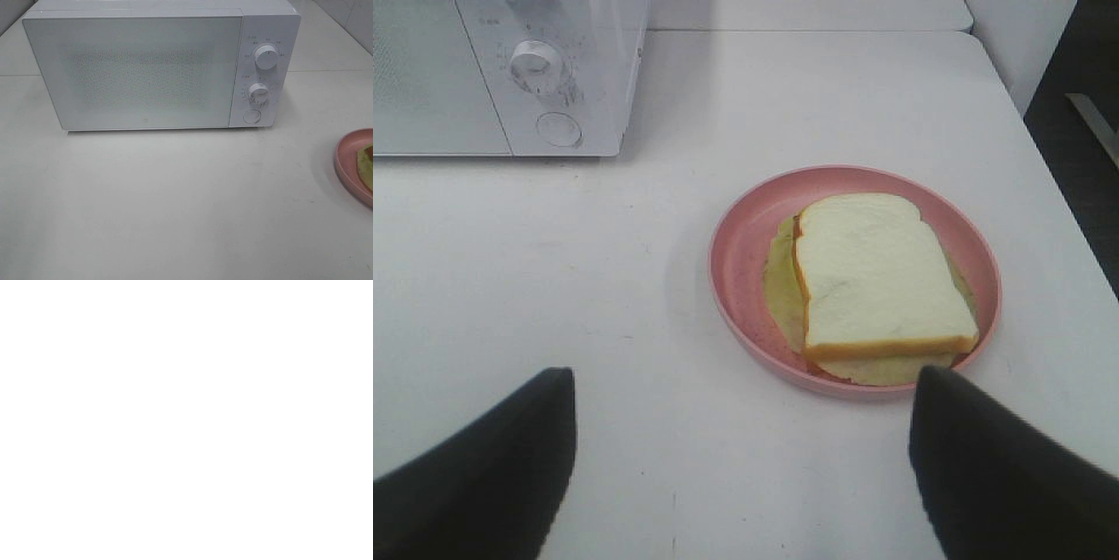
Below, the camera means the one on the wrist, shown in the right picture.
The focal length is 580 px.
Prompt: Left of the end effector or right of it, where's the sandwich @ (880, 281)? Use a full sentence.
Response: For alignment with the sandwich @ (880, 281), the direction of travel is right.

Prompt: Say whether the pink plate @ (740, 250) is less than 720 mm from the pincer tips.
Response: Yes.

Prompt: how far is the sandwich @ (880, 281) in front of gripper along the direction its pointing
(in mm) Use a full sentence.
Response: To be level with the sandwich @ (880, 281), the gripper must still advance 247 mm.

